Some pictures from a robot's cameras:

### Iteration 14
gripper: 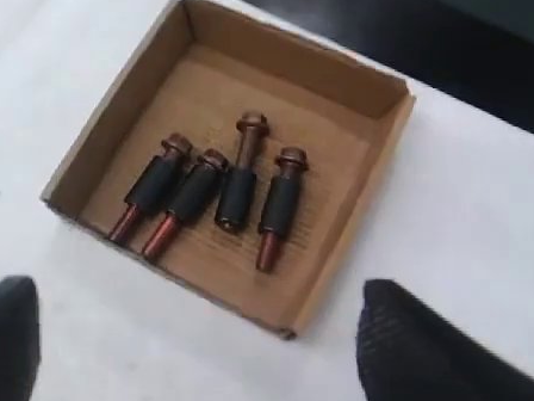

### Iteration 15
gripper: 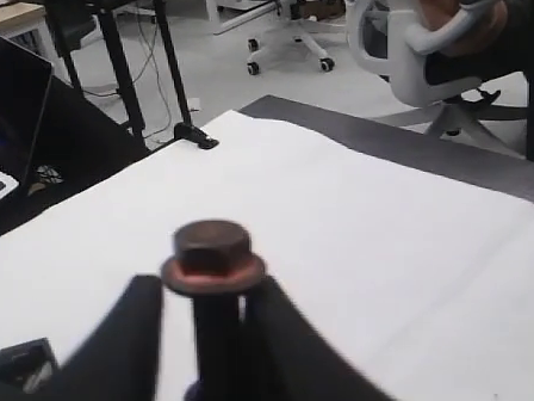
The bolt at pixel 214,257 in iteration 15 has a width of 0.6 in.
